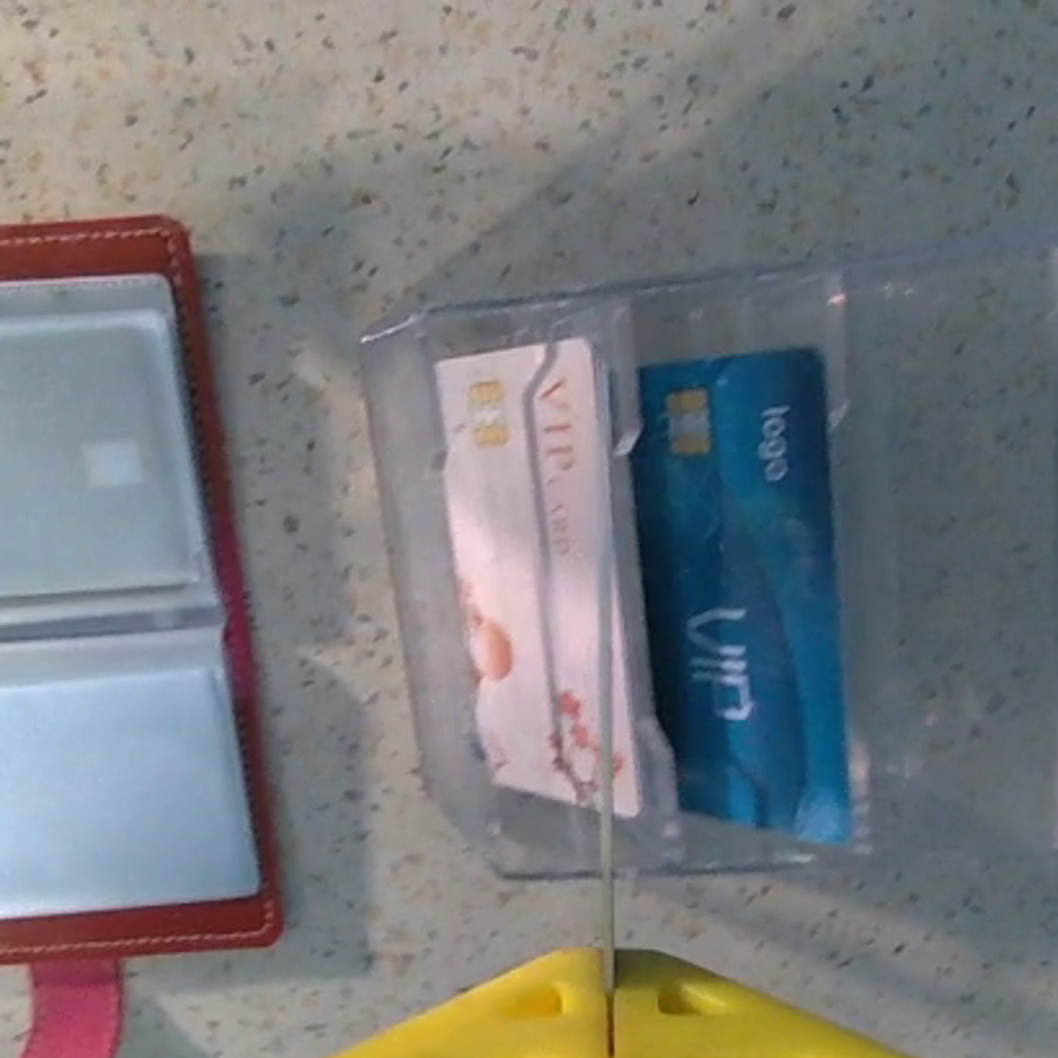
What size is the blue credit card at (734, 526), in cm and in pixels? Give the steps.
Real span ≈ 8.2 cm
Endpoints: (725, 358), (752, 824)
Span in the image = √((752 − 725)² + (824 − 358)²) = 467 px
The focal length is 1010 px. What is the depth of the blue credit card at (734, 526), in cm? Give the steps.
Distance = focal length × real span / span in the image = 1010 × 8.2 / 467 = 17.7 cm
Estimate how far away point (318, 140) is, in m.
0.20
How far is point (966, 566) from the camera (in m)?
0.22
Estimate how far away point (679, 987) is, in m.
0.08
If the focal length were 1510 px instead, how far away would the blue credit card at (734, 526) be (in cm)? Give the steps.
Distance = focal length × real span / span in the image = 1510 × 8.2 / 467 = 26.5 cm
